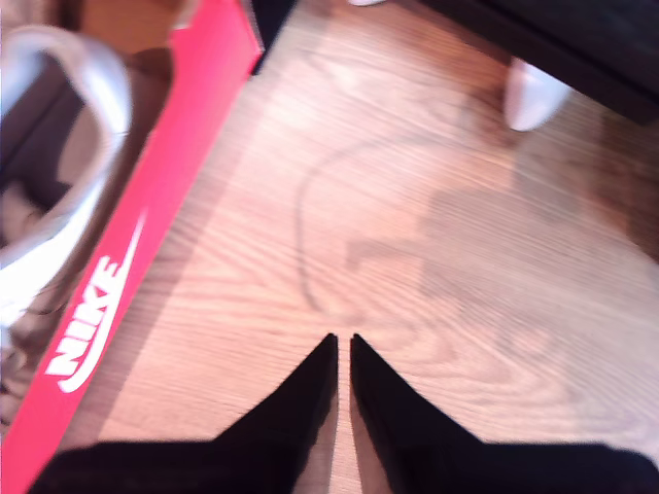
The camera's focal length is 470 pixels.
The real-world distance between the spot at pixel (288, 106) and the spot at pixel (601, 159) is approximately 0.209 m.
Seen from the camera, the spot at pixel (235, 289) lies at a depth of 0.300 m.
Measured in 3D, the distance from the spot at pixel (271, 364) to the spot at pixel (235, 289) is 0.054 m.
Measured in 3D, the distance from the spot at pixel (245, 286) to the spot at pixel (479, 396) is 0.169 m.
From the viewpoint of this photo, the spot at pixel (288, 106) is 0.301 m away.
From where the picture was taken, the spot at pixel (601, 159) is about 0.312 m away.
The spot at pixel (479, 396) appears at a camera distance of 0.308 m.
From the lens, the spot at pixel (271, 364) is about 0.301 m away.
